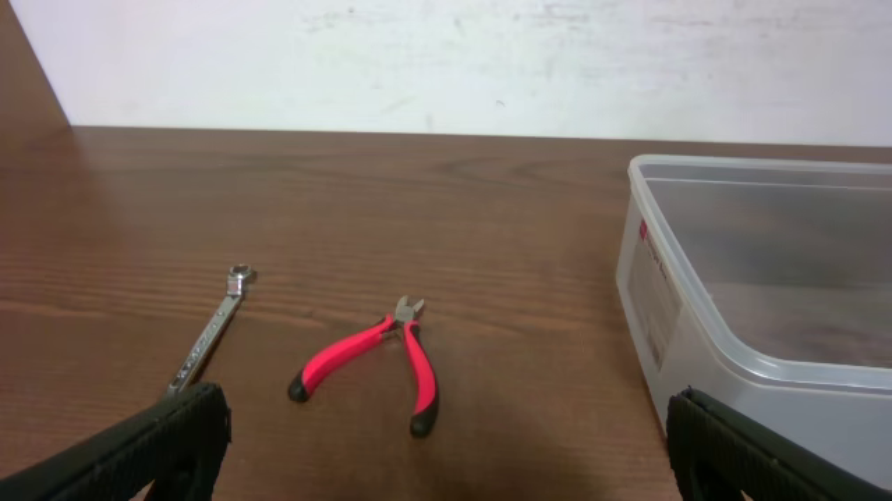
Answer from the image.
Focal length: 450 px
Suppose the container at pixel (754,272) gets bumped rightward in the photo. Does that move it toward the centre? -> no
If this photo were printed and then turned round through a half circle, which side would the silver wrench at pixel (243,276) be on, right or left? -> right
